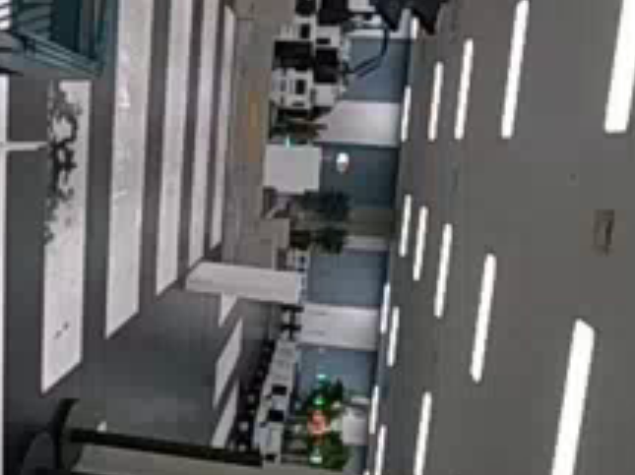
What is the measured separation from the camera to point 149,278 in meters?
3.891

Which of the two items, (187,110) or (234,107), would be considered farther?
(234,107)

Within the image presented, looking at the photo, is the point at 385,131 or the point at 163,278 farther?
the point at 385,131

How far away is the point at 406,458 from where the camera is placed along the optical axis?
9.933 metres

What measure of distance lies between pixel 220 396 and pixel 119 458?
4662 millimetres

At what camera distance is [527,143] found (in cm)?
575.5

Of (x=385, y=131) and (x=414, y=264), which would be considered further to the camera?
(x=385, y=131)

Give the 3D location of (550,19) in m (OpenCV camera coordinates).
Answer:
(1.822, -1.746, 5.423)

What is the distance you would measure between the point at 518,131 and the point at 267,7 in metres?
2.705

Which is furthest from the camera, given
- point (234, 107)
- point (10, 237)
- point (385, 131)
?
point (385, 131)

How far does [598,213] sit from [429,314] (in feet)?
17.814

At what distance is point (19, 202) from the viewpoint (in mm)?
2110

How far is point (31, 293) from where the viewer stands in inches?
89.81

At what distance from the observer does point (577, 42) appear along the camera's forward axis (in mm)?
4804

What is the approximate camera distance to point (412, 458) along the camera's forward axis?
9.583m

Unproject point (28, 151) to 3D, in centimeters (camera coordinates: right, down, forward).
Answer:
(-102.6, -30.5, 214.2)

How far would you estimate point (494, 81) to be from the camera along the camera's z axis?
23.271ft

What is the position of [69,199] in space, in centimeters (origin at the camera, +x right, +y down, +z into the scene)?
(-103.7, -16.1, 255.5)

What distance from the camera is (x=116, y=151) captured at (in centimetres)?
308.9

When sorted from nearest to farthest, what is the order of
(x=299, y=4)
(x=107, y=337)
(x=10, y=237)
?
(x=10, y=237), (x=107, y=337), (x=299, y=4)

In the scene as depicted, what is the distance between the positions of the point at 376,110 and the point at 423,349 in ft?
20.053

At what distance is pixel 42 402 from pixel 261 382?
8.457 m

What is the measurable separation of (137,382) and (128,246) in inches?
38.10
